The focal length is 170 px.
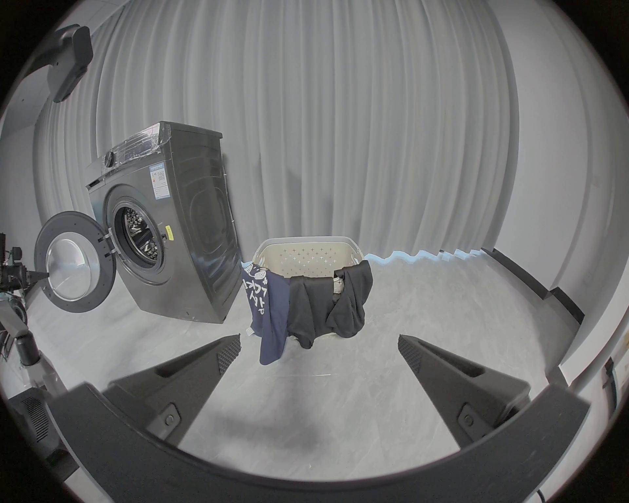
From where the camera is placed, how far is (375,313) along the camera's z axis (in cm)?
78.9

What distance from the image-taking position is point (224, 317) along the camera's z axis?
0.750 metres

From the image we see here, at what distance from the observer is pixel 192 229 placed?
536 mm

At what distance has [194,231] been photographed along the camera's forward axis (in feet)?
1.804

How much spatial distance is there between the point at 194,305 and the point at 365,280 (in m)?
0.724

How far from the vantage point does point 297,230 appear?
3.652 ft

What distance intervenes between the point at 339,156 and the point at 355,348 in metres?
0.951

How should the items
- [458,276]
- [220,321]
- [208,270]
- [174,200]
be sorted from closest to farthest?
[174,200], [208,270], [220,321], [458,276]

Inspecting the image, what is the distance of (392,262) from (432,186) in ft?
1.969

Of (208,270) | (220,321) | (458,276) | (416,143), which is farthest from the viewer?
(458,276)

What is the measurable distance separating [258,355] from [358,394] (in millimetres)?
407

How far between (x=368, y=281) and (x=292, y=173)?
761 millimetres

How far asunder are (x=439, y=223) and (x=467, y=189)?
34.9cm

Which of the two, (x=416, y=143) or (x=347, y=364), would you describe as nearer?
(x=347, y=364)

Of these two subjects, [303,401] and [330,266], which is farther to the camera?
[330,266]

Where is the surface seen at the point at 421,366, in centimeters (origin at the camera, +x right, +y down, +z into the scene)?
(5.8, 6.3, 7.3)

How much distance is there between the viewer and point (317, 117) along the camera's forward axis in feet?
2.616

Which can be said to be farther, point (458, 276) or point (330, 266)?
point (458, 276)

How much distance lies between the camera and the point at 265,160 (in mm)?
863

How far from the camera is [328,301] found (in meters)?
0.534

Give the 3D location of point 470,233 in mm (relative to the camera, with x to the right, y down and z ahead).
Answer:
(1348, -157, 1155)

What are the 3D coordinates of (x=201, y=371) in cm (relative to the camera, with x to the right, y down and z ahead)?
(-5.2, 5.6, 5.9)

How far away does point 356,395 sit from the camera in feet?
1.519
